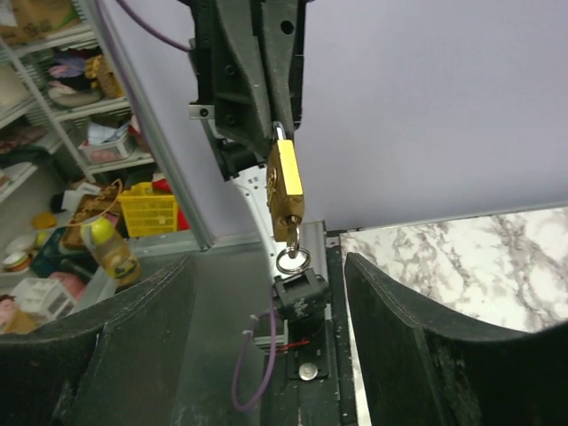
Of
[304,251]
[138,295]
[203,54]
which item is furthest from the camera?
[304,251]

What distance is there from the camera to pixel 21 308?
5.362 feet

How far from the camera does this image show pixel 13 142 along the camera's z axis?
2213 mm

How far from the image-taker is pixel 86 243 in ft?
2.384

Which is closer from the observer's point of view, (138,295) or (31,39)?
(138,295)

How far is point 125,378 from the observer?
0.263 feet

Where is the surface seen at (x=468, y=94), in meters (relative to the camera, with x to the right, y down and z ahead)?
(0.344, -0.228, 0.653)

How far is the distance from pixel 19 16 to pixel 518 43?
7.288 ft

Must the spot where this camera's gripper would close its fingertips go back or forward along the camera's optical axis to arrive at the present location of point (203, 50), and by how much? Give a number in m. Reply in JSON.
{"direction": "forward", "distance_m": 0.074}

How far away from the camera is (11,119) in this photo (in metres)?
1.963

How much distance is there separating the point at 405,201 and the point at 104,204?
1.871 meters

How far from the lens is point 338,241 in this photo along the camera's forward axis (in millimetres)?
810

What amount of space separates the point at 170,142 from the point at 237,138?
55.9cm

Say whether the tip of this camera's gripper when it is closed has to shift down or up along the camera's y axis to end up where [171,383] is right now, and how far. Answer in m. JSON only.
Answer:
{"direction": "down", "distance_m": 0.035}

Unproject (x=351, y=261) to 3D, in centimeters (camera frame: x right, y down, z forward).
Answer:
(2.5, 1.8, 13.4)

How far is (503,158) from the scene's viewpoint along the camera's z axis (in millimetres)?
734

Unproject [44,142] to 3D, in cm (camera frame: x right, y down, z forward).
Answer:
(-158.0, -47.4, 225.3)

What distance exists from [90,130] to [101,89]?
0.295 meters

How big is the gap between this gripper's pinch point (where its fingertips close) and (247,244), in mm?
715

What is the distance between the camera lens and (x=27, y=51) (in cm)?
189.1

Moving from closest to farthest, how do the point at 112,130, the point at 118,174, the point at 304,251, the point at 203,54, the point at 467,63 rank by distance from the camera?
the point at 203,54 → the point at 304,251 → the point at 467,63 → the point at 112,130 → the point at 118,174

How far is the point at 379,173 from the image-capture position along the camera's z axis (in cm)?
76.7

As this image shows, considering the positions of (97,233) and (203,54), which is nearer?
(203,54)

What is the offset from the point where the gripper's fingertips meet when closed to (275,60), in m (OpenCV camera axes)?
(0.000, -0.103, 0.038)

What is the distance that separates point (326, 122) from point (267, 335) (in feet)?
1.404

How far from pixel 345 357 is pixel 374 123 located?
44.3 cm

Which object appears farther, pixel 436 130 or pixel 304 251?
pixel 436 130
